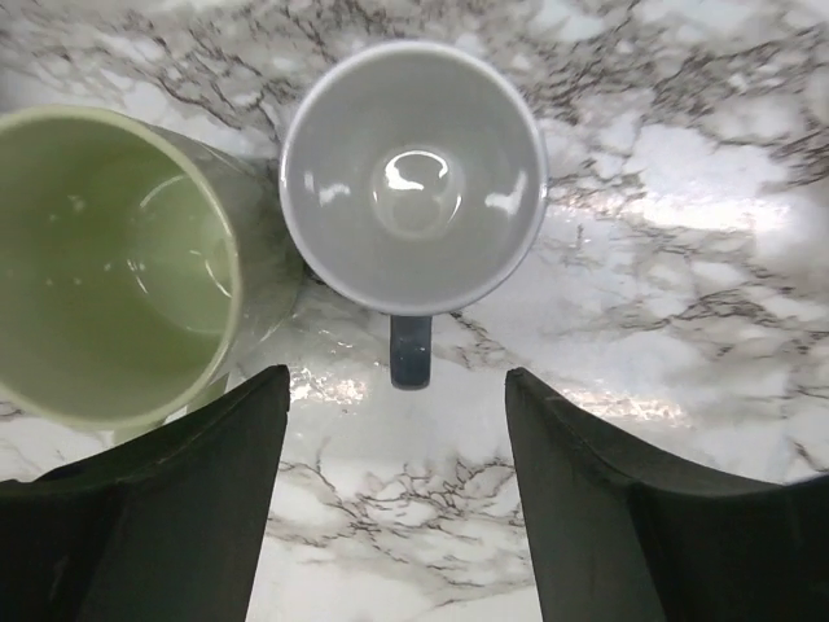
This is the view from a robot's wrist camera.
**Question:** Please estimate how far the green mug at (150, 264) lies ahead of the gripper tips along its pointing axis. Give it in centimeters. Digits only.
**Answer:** 7.4

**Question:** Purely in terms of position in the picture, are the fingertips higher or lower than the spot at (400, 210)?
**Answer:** lower

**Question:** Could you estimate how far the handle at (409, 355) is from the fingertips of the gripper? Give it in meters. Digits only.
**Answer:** 0.012

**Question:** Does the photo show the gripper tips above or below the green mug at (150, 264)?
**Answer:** below

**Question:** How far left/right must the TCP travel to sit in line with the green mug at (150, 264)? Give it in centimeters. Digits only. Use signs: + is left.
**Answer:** +10.7

